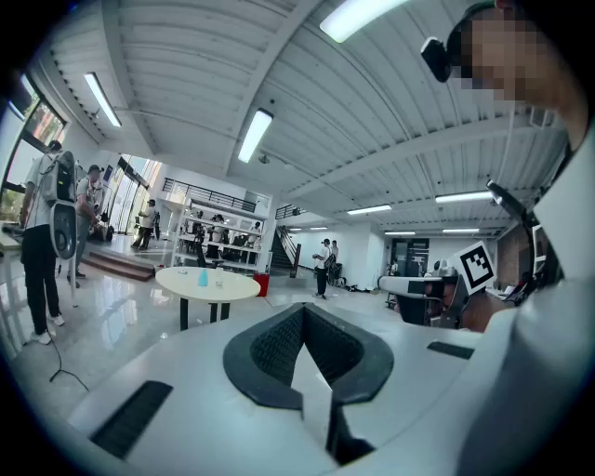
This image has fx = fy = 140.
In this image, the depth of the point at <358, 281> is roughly 5.120 m.
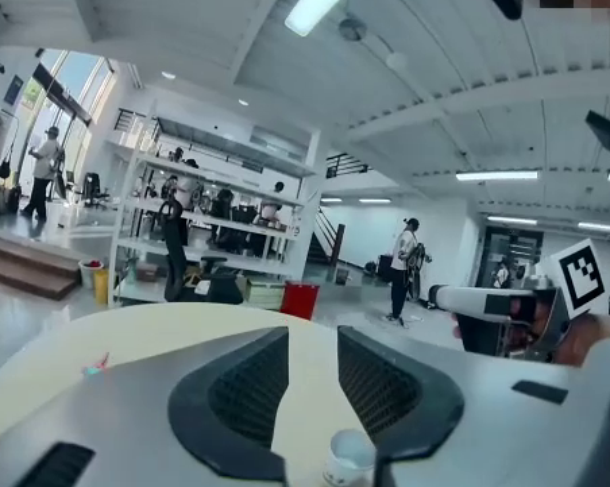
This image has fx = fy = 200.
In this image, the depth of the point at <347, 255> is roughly 6.031 m.
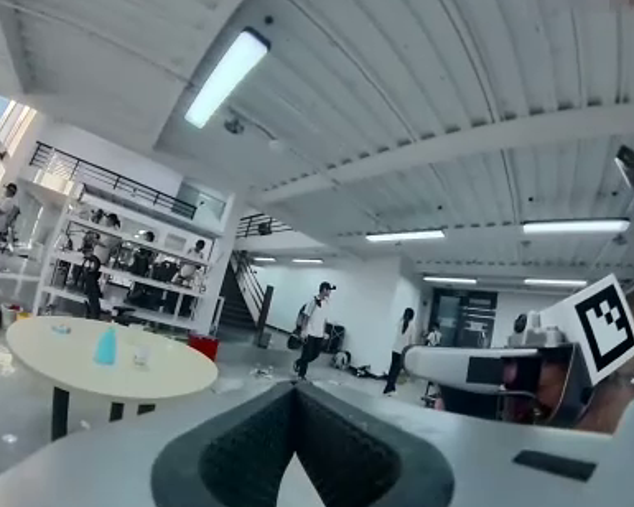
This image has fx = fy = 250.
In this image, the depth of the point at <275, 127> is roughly 2.445 m.
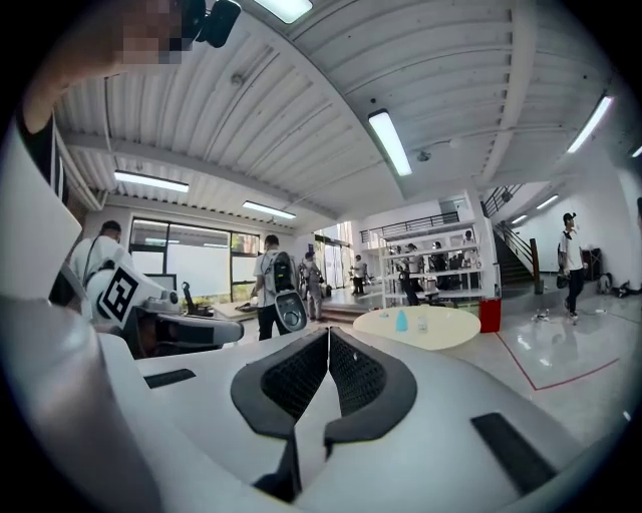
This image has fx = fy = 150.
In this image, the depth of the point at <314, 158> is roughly 2.039 m.
